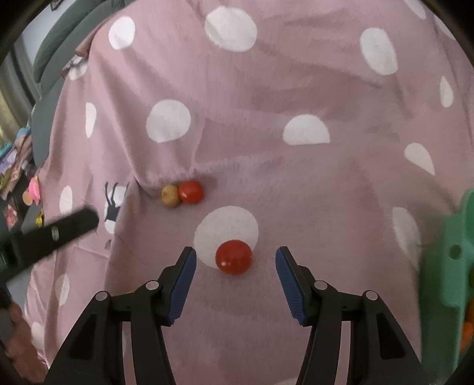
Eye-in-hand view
farther one between the pink spotted cloth at pixel (267,89) and the lone red fruit at pixel (233,257) = pink spotted cloth
the lone red fruit at pixel (233,257) grip opening (centimeters) = 3.0
distance the pink spotted cloth at pixel (267,89) to the lone red fruit at pixel (233,257) (centimeters) = 20.0
